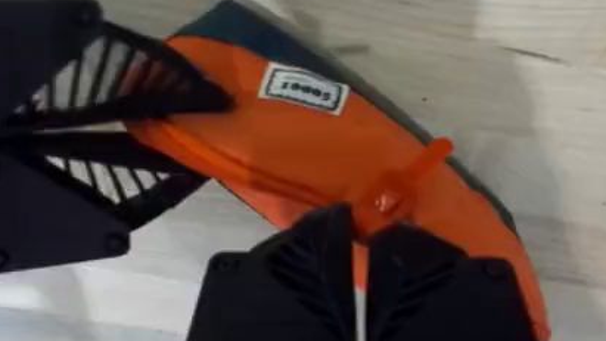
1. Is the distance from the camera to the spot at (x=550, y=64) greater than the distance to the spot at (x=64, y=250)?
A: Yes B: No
A
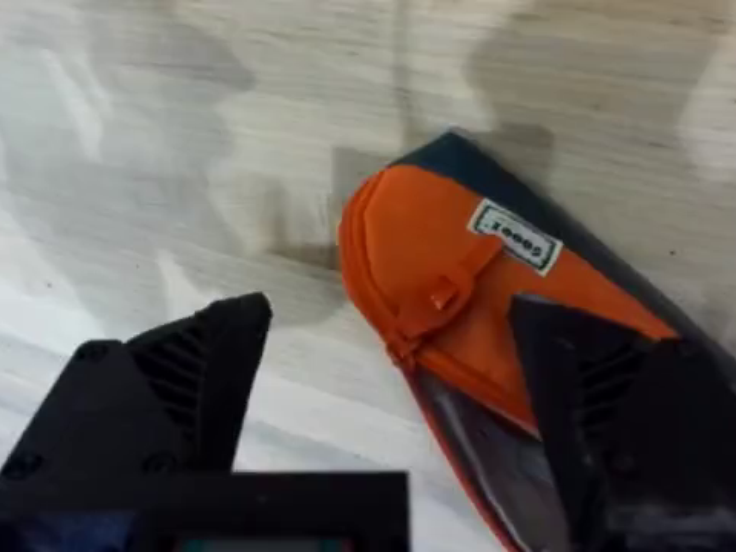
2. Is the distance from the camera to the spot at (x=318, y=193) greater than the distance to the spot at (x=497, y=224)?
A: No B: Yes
B
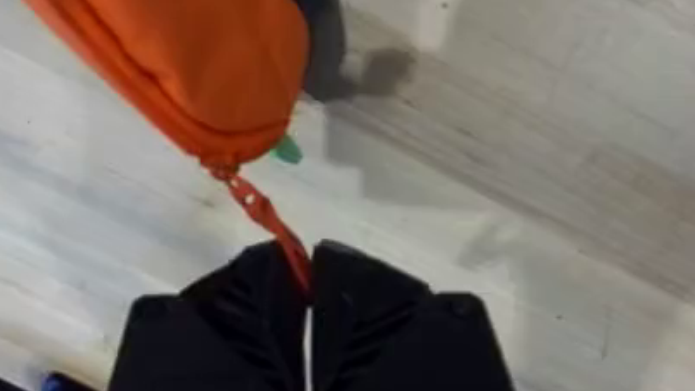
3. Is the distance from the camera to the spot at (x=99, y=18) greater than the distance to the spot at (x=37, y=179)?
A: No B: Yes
A
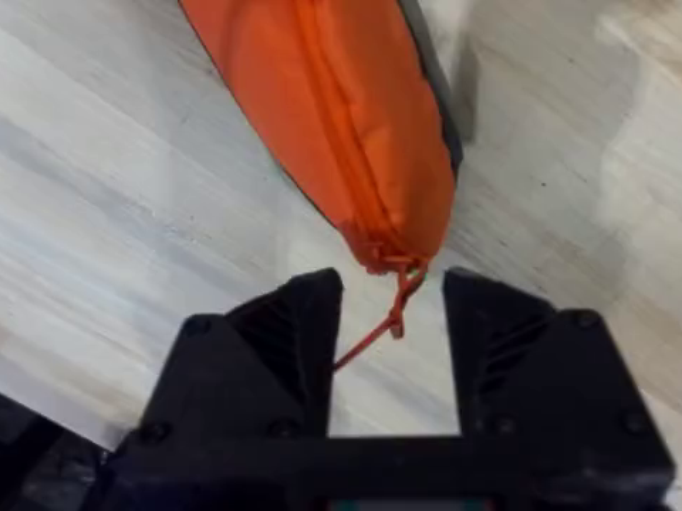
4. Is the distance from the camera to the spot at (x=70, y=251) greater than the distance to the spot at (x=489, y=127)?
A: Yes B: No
A
